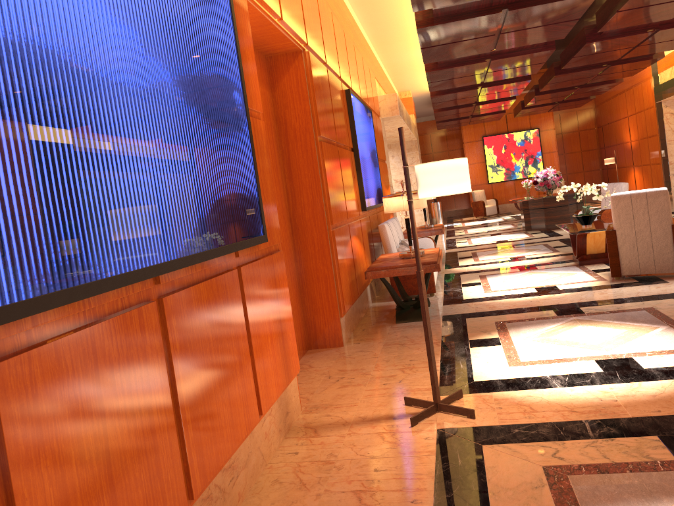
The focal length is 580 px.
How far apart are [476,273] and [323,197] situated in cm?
384

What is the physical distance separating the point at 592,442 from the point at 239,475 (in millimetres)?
1657

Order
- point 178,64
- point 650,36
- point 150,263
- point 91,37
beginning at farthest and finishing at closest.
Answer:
1. point 650,36
2. point 178,64
3. point 150,263
4. point 91,37

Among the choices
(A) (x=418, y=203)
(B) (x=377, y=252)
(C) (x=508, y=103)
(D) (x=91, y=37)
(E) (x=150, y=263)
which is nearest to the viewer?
(D) (x=91, y=37)

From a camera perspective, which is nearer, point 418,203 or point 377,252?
point 418,203

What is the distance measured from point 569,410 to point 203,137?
238 cm

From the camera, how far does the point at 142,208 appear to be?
1.93 metres

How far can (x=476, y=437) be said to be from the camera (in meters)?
2.99

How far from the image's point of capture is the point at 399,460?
2846 mm

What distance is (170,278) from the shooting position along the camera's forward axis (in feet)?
7.11

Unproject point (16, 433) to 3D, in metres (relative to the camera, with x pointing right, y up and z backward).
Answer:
(-0.74, -0.47, -1.35)

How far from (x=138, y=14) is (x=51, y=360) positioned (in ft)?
4.08

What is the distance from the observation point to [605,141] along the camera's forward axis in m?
21.6

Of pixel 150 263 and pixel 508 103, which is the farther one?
pixel 508 103

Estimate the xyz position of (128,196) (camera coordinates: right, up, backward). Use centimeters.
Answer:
(-66, 10, -186)

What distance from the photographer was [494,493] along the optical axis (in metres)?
2.43

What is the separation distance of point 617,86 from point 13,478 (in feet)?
70.1

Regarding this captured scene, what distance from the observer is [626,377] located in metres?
3.53

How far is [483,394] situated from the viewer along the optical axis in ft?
11.7

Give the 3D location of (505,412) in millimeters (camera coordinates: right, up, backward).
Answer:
(940, -1018, -3246)

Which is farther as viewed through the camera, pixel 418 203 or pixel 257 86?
pixel 418 203

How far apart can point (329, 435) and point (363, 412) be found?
0.35 metres

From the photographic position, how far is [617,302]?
544 cm
